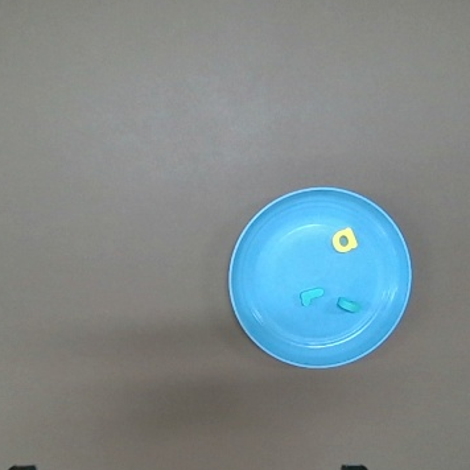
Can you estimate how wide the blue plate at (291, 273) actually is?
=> Around 0.198 m across.
